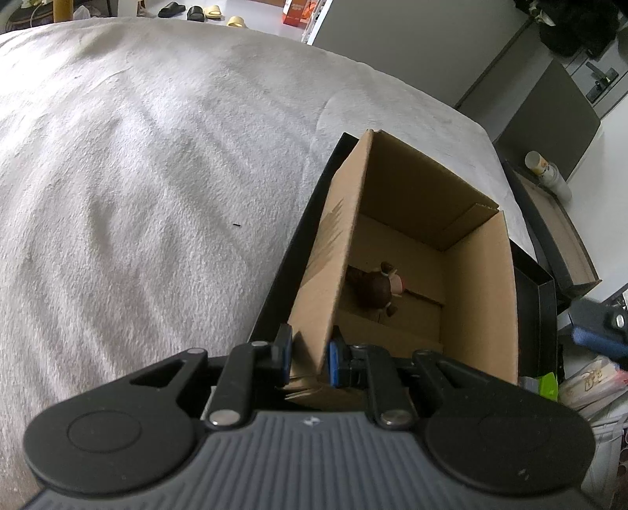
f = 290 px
- the surface at <133, 319> camera depth: 0.176 m
- farther one between the surface at <435, 339> and the surface at <442, 59>: the surface at <442, 59>
- true distance the surface at <442, 59> to the surface at <435, 339>: 1.581 m
- the surface at <529, 219> z-depth: 0.496 m
- farther from lens, the surface at <298, 184> or the surface at <147, 364>: the surface at <298, 184>
- viewer distance to the surface at <212, 166>: 0.261 m
